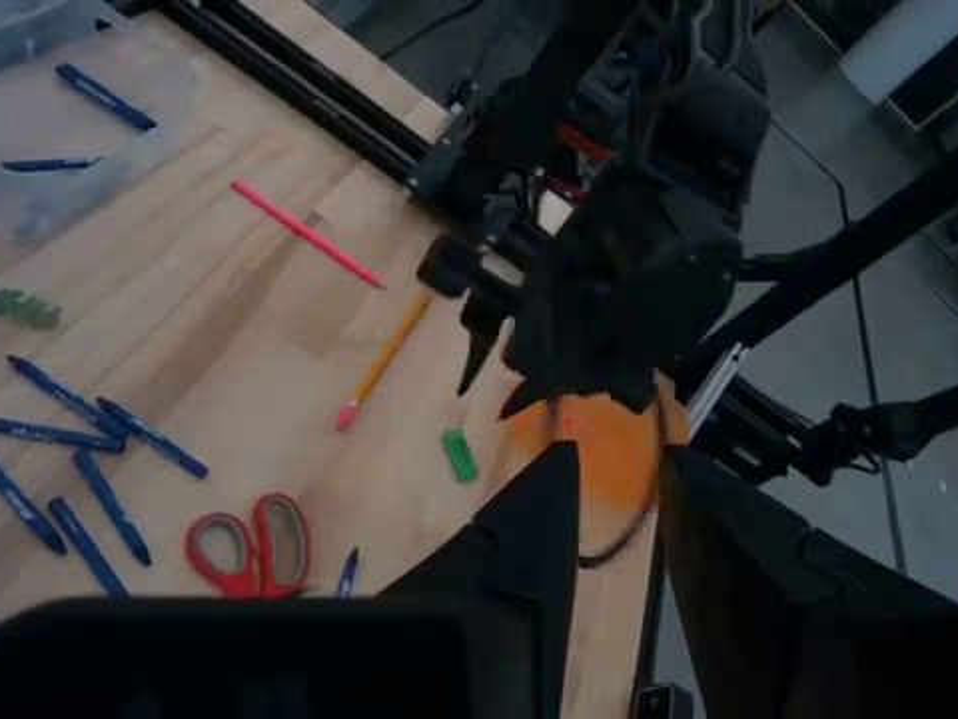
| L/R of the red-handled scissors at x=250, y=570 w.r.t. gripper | left |
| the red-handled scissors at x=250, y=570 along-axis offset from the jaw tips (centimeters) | 27.2 |
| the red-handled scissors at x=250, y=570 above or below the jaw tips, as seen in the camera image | below |
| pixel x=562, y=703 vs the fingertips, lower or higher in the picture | lower |
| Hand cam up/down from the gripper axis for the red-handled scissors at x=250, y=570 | down |
